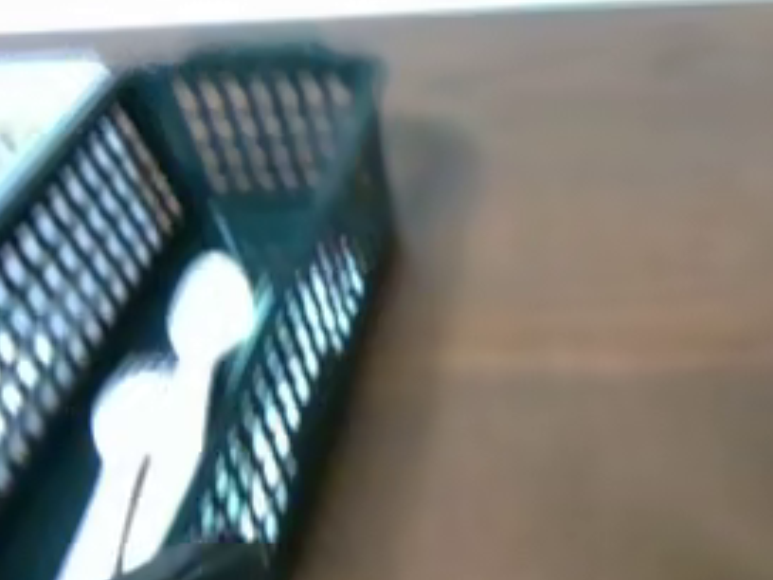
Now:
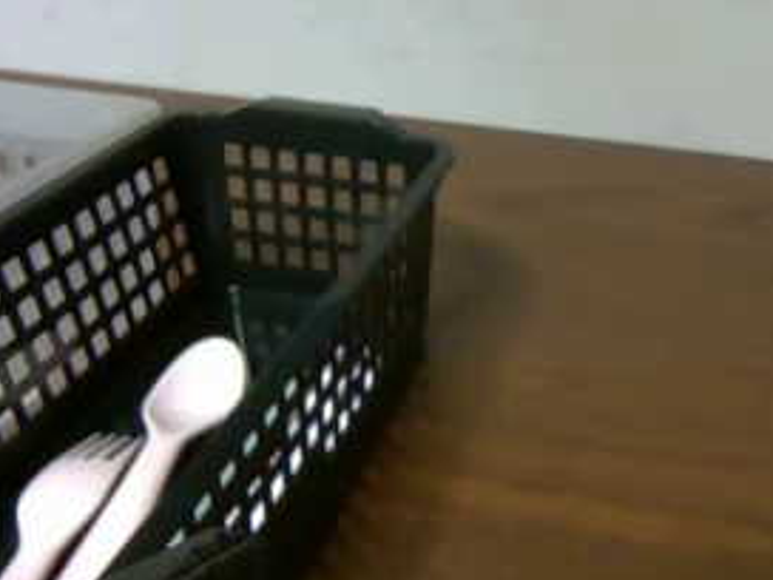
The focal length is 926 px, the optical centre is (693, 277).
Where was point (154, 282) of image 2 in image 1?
[149, 227]
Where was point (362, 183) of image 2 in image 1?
[310, 105]
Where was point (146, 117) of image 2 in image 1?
[98, 83]
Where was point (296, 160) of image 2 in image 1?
[245, 94]
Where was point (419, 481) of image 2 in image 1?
[417, 358]
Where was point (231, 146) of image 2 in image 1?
[183, 92]
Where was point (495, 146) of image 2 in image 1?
[427, 30]
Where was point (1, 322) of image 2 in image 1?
[34, 292]
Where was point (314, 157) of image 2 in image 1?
[260, 89]
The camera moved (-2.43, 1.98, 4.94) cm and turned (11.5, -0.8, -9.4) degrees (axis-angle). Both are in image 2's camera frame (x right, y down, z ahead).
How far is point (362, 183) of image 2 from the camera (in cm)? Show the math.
Same point in image 1: (310, 105)
Lens distortion: small
With the camera's turn undone = (310, 105) rotated by (-11.5, 0.8, 9.4) degrees = (351, 235)
Shift in y = 235 - 183 = 52 px
Pixels from centre = 235 - 277 = -42 px
Depth = (focal length × move down - pixels from centre × move ahead) / shift = (926 × 1.98 - (-42) × 4.94) / 52 = (1833.48 - (-207.48)) / 52 = 2040.96 / 52 = 39.2 cm
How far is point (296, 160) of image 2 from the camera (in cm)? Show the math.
Same point in image 1: (245, 94)
Lens distortion: small
With the camera's turn undone = (245, 94) rotated by (-11.5, 0.8, 9.4) degrees = (292, 215)
Shift in y = 215 - 160 = 55 px
Pixels from centre = 215 - 277 = -62 px
Depth = (focal length × move down - pixels from centre × move ahead) / shift = (926 × 1.98 - (-62) × 4.94) / 55 = (1833.48 - (-306.28)) / 55 = 2139.76 / 55 = 38.9 cm
